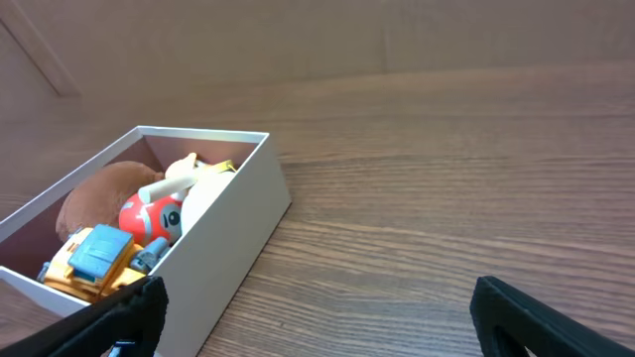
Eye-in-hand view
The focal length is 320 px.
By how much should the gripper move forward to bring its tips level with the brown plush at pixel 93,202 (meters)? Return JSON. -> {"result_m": 0.192}
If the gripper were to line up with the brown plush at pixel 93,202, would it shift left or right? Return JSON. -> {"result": "left"}
